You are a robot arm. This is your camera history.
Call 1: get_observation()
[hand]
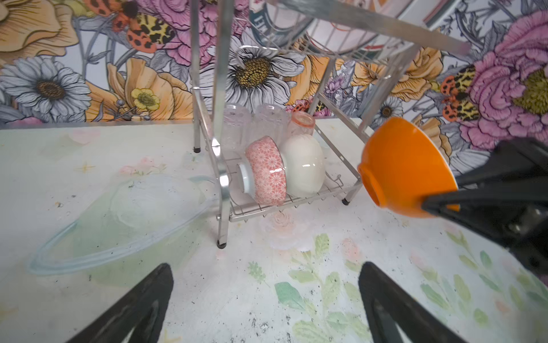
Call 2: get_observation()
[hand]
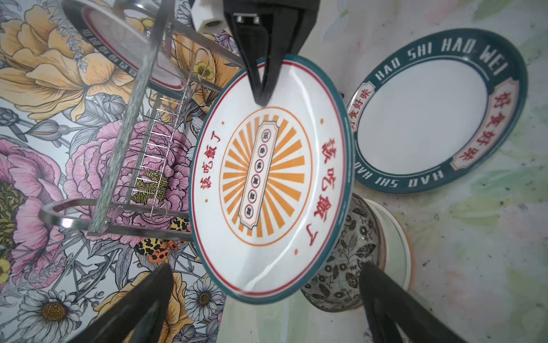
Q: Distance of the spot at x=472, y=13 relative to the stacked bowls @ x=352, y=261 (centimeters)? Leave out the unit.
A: 32.0
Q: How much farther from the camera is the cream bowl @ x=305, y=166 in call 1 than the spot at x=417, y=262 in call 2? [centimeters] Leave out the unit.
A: 9.6
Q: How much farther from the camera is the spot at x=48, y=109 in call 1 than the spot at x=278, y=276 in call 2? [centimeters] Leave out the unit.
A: 28.6
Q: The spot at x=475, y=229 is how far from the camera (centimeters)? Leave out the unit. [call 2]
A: 18.8
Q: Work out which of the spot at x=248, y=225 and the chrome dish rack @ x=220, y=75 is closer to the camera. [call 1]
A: chrome dish rack @ x=220, y=75
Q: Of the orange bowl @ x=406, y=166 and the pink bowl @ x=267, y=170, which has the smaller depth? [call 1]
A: orange bowl
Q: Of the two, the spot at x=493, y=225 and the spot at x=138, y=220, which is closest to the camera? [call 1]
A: spot at x=493, y=225
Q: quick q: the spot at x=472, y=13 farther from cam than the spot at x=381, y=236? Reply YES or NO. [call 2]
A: YES
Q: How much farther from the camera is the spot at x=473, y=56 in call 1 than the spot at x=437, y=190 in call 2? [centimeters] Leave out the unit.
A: 34.4
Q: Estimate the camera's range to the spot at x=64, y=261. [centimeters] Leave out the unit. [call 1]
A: 26.5
